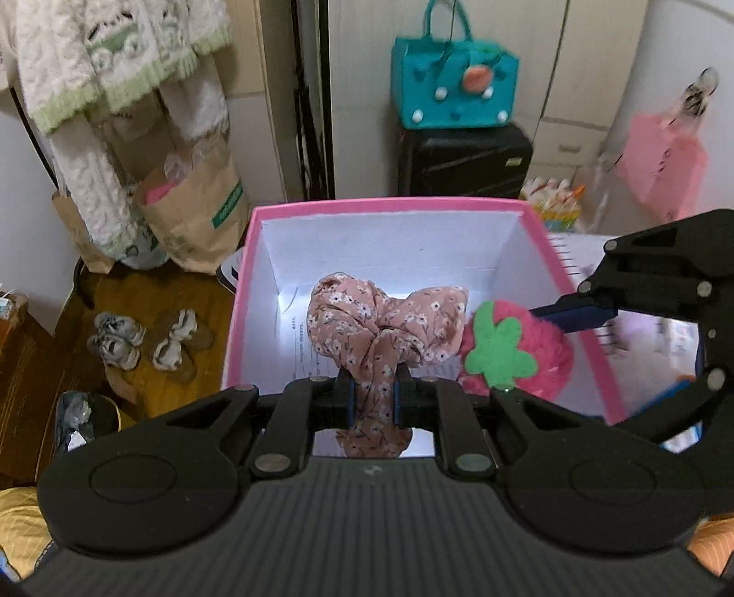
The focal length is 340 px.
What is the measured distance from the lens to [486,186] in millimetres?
866

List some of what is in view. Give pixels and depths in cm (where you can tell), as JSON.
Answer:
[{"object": "teal bag", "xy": [454, 87], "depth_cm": 68.4}, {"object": "black suitcase", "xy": [464, 161], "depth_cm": 79.6}, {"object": "striped table", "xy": [583, 257], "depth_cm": 36.0}, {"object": "pink floral scrunchie", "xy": [386, 322], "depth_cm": 15.6}, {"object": "box floor", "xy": [308, 349]}, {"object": "strawberry", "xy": [519, 354], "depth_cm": 14.1}]

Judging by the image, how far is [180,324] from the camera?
966mm

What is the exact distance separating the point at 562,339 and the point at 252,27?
1.031 meters

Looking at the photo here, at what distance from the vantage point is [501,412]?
0.086 meters

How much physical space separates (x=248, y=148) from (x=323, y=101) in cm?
50.0

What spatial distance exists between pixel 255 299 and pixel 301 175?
1.185m

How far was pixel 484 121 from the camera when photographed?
30.15 inches

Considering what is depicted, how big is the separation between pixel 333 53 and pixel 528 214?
0.764 meters

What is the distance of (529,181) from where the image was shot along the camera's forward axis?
3.800 feet

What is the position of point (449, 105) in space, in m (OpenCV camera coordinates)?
(0.190, -0.422, 0.724)

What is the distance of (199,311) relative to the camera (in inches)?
41.20

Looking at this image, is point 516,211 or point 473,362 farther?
point 516,211

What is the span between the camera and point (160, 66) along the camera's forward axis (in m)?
0.491

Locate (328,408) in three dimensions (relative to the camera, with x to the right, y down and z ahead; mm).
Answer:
(-13, 39, 101)

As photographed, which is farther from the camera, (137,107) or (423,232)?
(137,107)

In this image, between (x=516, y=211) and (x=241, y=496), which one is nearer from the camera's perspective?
(x=241, y=496)

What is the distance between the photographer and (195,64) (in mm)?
639
